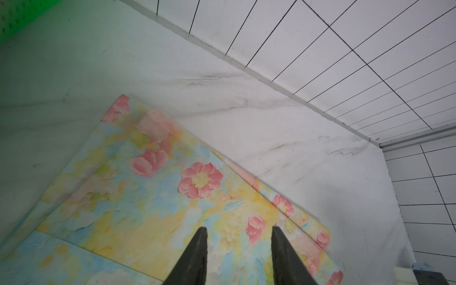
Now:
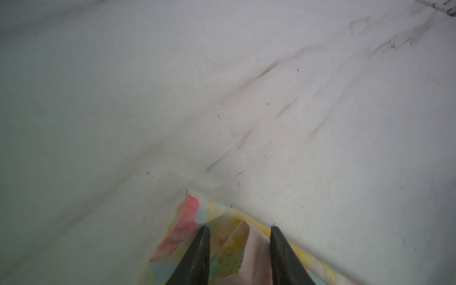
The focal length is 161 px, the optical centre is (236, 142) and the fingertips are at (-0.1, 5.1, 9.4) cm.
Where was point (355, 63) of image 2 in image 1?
[320, 155]
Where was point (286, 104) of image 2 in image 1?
[286, 163]
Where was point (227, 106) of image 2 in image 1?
[263, 156]
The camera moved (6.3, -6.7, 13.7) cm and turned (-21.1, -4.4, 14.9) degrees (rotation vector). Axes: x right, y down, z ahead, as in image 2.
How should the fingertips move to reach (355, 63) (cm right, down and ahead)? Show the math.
Same point in image 1: (320, 155)
Lens distortion: small
Corrected for the turn = (320, 155) rotated by (21.1, 4.4, -14.9) degrees = (335, 67)
Parallax in x = 335 - 355 = -20 px
Pixels from centre = 335 - 236 = 99 px
Depth = (focal length * move right - pixels from centre * move ahead) / parallax = (161 * 6.3 - 99 * 13.7) / (-20) = (1014.3 - 1356.3) / (-20) = -342 / (-20) = 17.1 cm
Right of the camera ≈ 12.7 cm
Down from the camera ≈ -8.0 cm
From the fingertips = (right, down, depth) - fingertips = (12.7, -8.0, 17.1) - (-0.1, 5.1, 9.4) = (12.8, -13.1, 7.7) cm
Would closing now pinch that exact spot? no
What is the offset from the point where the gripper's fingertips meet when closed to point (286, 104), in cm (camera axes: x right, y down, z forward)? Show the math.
Same point in image 1: (286, 163)
Lens distortion: small, but non-square pixels can throw off triangulation
Depth by eye ≈ 13.5 cm
Right of the camera ≈ 4.2 cm
Down from the camera ≈ -3.0 cm
From the fingertips = (right, down, depth) - fingertips = (4.2, -3.0, 13.5) - (-0.1, 5.1, 9.4) = (4.3, -8.1, 4.1) cm
Would closing now pinch that exact spot? no
